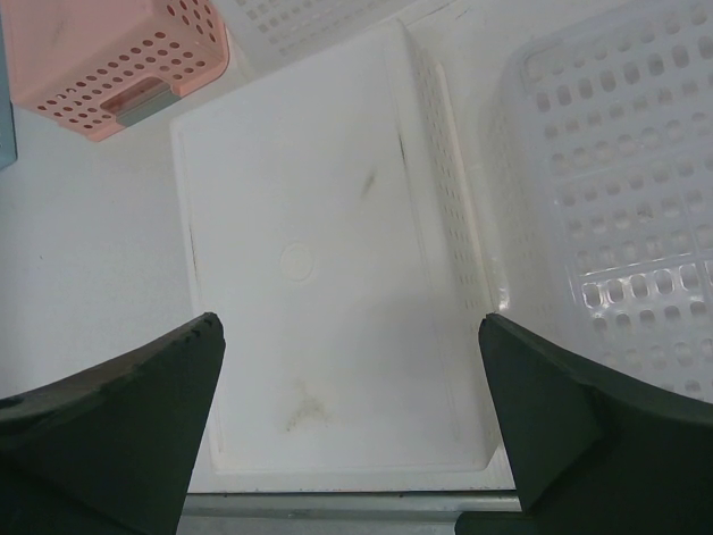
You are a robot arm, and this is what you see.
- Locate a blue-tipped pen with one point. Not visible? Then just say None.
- None
- how much behind the white container at pixel (321,281) is the spot at pixel (467,110)
Reply in plain English. Not visible? Then just say None.
- The spot at pixel (467,110) is 0.047 meters farther back.
- Checking: how far is the spot at pixel (167,157) from my camera right now? Reply in plain English.
- About 0.442 meters.
